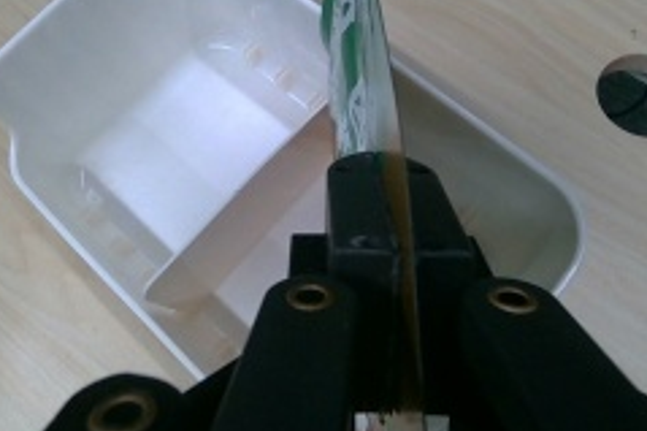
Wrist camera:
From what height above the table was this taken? The camera is at 30.0 cm.
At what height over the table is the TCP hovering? The drop is 19.2 cm.
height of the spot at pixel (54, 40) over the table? Its height is 7.8 cm.
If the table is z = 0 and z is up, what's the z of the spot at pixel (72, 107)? Its height is 3.8 cm.
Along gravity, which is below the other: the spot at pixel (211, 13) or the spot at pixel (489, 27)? It's the spot at pixel (489, 27).
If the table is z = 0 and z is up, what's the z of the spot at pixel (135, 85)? Its height is 1.5 cm.
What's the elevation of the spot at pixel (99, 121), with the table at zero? It's 1.7 cm up.
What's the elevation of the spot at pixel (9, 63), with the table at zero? It's 8.7 cm up.
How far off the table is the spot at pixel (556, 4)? It's 0.0 cm up.
